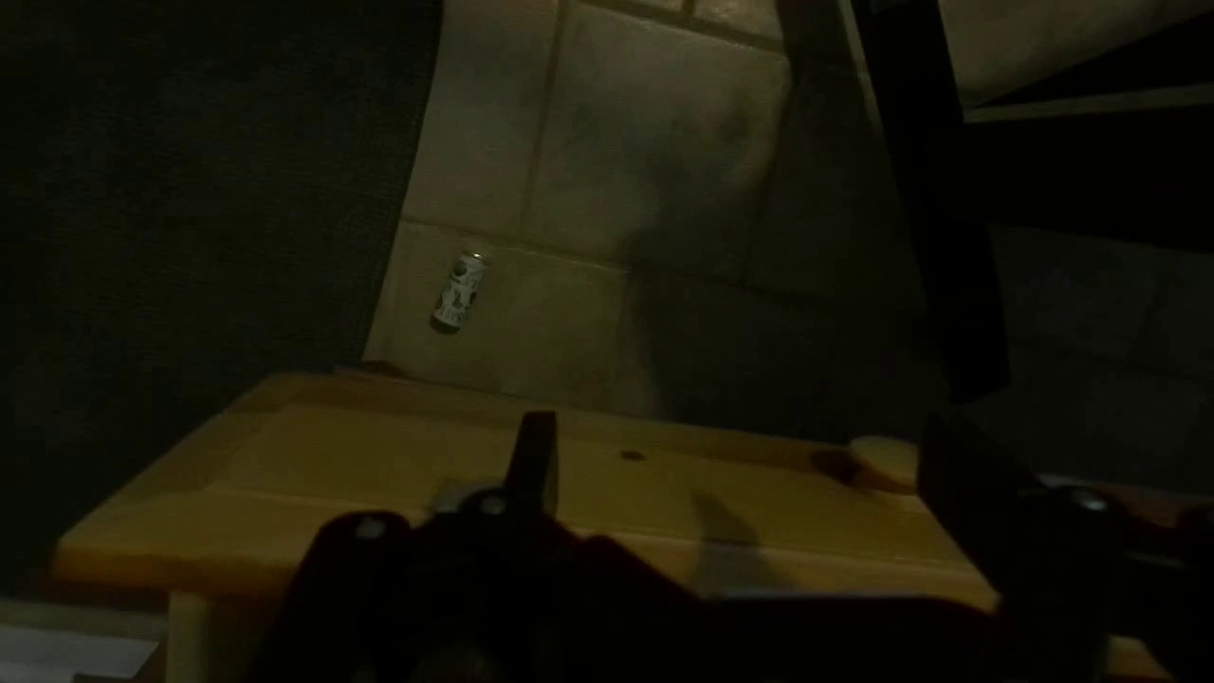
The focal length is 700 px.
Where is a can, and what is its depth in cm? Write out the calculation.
Position in the image: (457, 297)
Opposite edges: (442, 330), (477, 253)
Span in pixels = √((477 - 442)² + (330 - 253)²) = 85 px
Real span ≈ 11.1 cm
Distance = focal length × real span / span in pixels = 700 × 11.1 / 85 = 91.4 cm
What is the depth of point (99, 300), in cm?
86.3
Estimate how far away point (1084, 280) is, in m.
0.981
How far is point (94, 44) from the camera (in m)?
0.792
